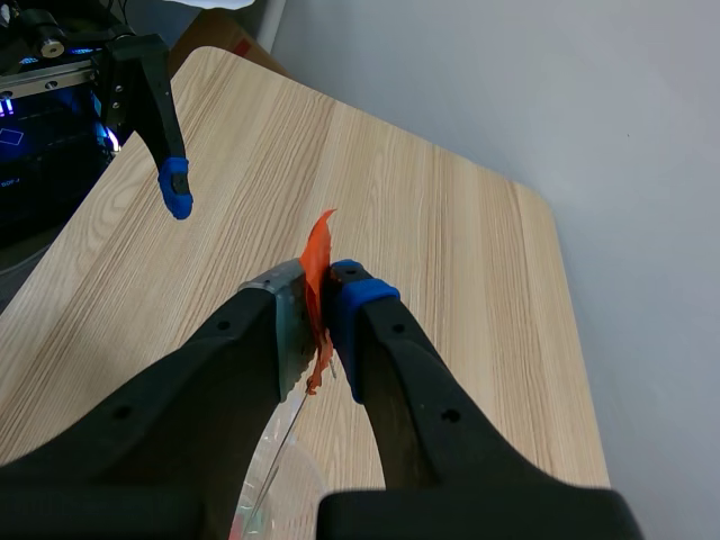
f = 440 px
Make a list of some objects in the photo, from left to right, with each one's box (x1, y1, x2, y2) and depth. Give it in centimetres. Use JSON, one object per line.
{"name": "brown cardboard box", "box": [169, 9, 289, 76], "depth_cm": 88.6}
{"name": "clear plastic container", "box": [230, 381, 326, 540], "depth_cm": 34.2}

